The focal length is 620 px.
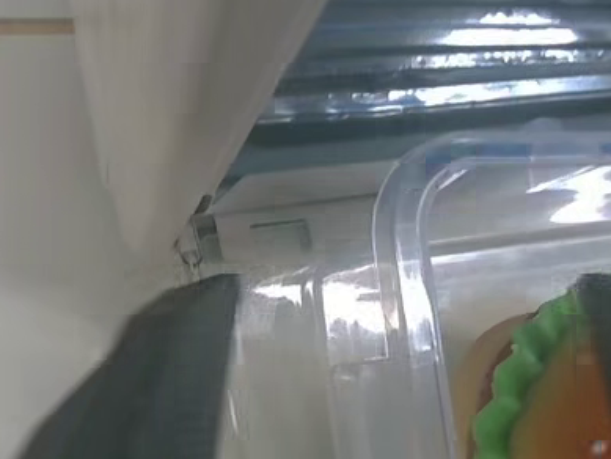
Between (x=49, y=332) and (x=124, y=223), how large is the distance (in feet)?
0.114

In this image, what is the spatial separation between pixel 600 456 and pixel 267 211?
0.356 ft

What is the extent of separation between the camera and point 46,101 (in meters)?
0.185

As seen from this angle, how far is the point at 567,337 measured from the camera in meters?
0.125

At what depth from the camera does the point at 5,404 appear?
0.167m

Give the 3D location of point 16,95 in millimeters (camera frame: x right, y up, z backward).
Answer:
(-81, 38, -184)

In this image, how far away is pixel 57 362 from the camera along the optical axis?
6.74 inches

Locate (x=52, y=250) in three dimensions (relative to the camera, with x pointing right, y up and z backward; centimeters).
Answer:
(-6.8, -0.6, -17.7)

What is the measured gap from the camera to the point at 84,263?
17.7cm

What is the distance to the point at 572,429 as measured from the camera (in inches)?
4.54

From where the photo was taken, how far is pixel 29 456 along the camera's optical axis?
70mm

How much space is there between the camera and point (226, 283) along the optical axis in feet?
0.326

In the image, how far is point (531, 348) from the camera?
0.421 feet

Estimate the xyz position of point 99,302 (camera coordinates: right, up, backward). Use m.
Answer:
(-0.056, -0.020, -0.176)

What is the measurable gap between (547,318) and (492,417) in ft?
0.081
